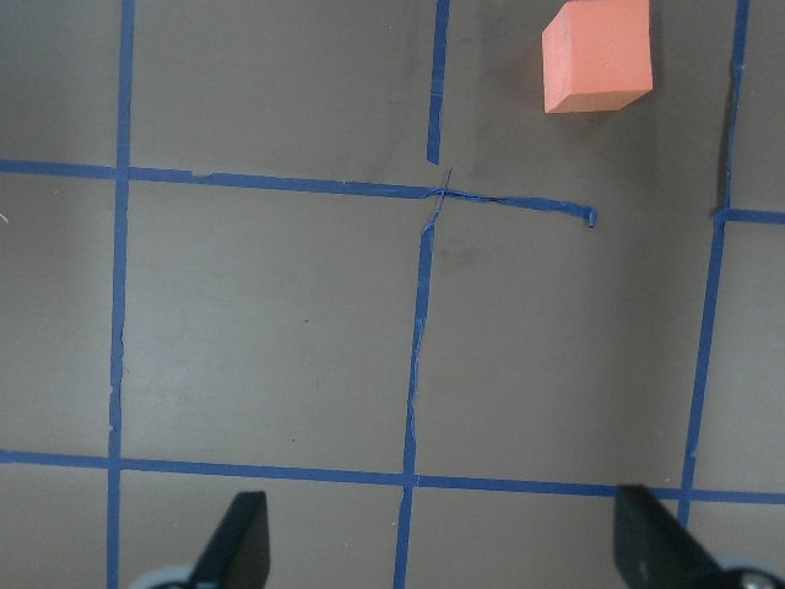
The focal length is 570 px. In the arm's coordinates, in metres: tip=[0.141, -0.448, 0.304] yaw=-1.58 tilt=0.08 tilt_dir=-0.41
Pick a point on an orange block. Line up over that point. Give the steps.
Orange block: at (597, 55)
Going straight down, the gripper lands at: (402, 354)
Gap right in the image: about 0.136 m
Gap up in the image: about 0.214 m
Image right, in the arm's axes = (cos(yaw), sin(yaw)) = (cos(-1.58), sin(-1.58)) = (-0.009, -1.000)
Image up, in the arm's axes = (-sin(yaw), cos(yaw)) = (1.000, -0.009)
Move = gap right * image right + gap up * image up = 0.136 * (-0.009, -1.000) + 0.214 * (1.000, -0.009) = (0.213, -0.138) m
New position = tip + move = (0.141, -0.448) + (0.213, -0.138) = (0.354, -0.586) m
Distance to move = sqrt(0.213^2 + (-0.138)^2) = 0.254 m
Already lined up (within 0.02 m)? 0.254 >= 0.02, so no
